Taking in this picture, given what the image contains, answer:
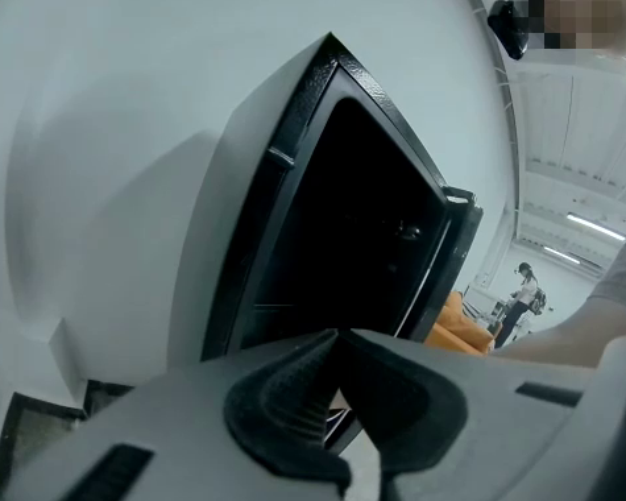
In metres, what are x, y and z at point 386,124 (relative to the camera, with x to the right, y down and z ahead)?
(0.071, -0.125, 0.166)

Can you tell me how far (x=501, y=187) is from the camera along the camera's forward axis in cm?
183.9

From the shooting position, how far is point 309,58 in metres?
0.113

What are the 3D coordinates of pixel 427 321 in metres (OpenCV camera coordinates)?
(0.226, 0.146, 0.352)

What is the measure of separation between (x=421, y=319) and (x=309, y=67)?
0.423 meters

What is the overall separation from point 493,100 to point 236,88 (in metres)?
2.013

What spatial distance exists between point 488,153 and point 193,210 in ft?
7.014

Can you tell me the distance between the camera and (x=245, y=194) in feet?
0.429

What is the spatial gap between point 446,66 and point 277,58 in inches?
36.42

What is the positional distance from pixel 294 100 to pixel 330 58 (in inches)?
1.89

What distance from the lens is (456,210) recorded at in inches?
12.76

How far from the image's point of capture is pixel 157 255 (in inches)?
17.29

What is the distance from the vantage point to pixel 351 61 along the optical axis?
0.394 feet

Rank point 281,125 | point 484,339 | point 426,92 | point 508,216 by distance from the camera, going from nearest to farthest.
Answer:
point 281,125 → point 426,92 → point 484,339 → point 508,216

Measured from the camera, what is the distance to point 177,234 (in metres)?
0.449

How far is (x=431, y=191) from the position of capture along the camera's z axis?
273mm

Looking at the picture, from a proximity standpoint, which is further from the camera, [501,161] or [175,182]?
[501,161]

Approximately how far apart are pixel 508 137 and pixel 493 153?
2.167 ft

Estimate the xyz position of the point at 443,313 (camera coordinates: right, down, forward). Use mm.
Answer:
(837, 425, 1112)

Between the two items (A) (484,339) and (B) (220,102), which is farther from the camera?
(A) (484,339)

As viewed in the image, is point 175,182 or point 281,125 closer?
point 281,125

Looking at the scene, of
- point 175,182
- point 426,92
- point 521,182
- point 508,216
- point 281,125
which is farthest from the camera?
point 508,216

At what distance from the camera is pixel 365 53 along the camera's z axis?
1.526 feet
